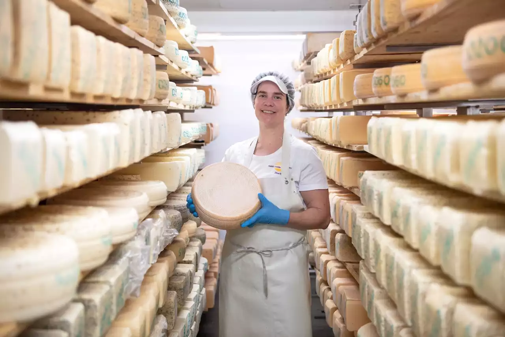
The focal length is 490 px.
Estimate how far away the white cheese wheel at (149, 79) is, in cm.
218.4
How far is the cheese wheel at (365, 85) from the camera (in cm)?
281.6
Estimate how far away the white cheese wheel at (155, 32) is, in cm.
255.7
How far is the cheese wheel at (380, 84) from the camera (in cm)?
242.0
